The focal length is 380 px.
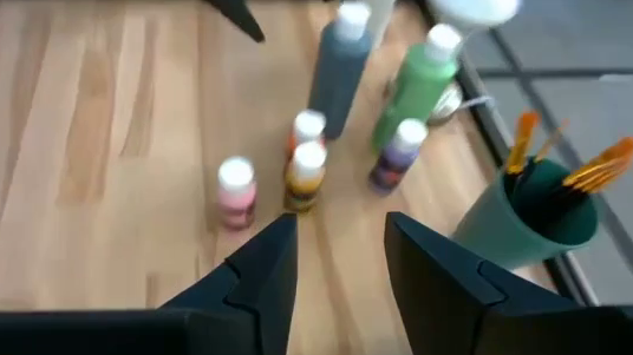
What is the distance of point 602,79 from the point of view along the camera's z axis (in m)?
1.968

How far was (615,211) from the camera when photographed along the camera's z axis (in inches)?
60.44

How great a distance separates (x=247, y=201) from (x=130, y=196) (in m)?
0.145

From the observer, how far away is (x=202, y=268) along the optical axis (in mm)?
361

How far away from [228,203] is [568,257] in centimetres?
35.8

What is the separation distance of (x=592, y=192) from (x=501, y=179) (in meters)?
0.079

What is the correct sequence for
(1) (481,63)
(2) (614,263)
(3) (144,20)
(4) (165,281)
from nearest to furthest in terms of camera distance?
(4) (165,281) → (3) (144,20) → (2) (614,263) → (1) (481,63)

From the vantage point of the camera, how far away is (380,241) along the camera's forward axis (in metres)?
0.404

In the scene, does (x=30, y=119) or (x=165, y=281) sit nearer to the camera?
(x=165, y=281)

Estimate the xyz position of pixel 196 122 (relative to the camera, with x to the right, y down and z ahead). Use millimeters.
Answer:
(-140, -65, 446)

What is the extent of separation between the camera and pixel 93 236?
36.0 cm

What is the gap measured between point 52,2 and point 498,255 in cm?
63.3

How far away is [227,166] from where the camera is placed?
1.006 ft

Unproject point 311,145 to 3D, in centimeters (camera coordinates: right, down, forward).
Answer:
(-0.5, -2.8, 33.1)

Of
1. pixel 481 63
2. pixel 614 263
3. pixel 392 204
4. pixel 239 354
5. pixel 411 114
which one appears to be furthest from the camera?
pixel 481 63

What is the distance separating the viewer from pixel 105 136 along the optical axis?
41.8cm

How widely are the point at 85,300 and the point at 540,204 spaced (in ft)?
1.348

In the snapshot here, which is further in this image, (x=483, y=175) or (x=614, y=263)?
(x=614, y=263)

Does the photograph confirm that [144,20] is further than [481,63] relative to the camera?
No

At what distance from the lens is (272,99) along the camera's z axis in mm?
482

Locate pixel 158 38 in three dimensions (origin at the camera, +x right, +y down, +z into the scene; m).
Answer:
(-0.213, -0.188, 0.509)

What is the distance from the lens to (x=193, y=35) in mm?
520

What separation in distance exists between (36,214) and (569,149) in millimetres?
1904
